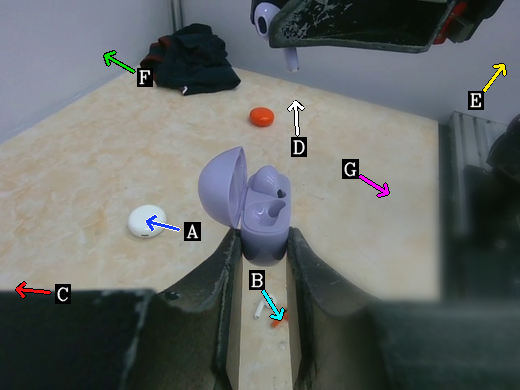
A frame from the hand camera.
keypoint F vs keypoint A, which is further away keypoint F
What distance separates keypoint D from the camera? about 70cm
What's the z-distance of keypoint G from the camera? about 52cm
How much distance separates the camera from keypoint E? about 64cm
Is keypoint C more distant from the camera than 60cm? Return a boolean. false
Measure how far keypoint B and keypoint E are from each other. about 68cm
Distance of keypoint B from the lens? about 35cm
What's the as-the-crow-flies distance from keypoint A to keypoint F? about 46cm
